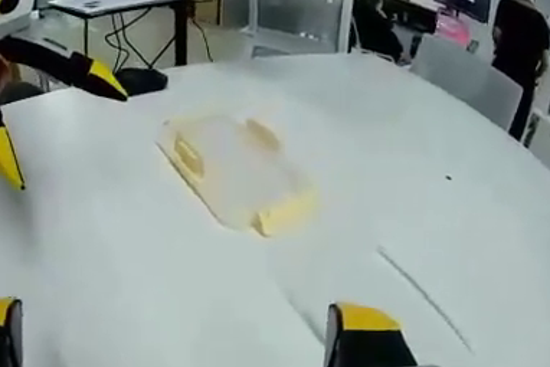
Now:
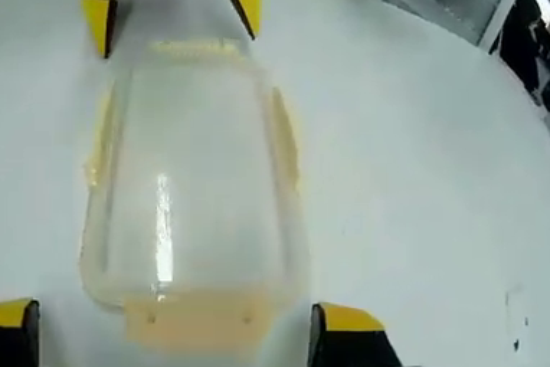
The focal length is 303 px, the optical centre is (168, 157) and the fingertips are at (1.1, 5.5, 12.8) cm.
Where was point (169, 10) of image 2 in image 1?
[155, 103]
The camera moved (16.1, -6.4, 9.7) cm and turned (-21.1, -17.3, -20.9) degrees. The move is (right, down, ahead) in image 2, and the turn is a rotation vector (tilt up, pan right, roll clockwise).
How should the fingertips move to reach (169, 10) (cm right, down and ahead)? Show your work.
Match in image 1: (155, 103)
Lens distortion: noticeable, but triangulation still works here
Without the rotation = (155, 103) rotated by (21.1, 17.3, 20.9) degrees = (301, -13)
Shift in x = 301 − 169 = 132 px
Pixels from centre = 301 − 168 = 133 px
Depth = (focal length × move right − pixels from centre × move ahead) / shift = (303 × 16.1 − 133 × 9.7) / 132 = (4878.3 − 1290.1) / 132 = 3588.2 / 132 = 27.2 cm
Right of the camera ≈ 0.0 cm
Down from the camera ≈ -14.3 cm
From the fingertips = (right, down, depth) − fingertips = (0.0, -14.3, 27.2) − (1.1, 5.5, 12.8) = (-1.1, -19.8, 14.4) cm
Would closing now pinch that exact spot? no
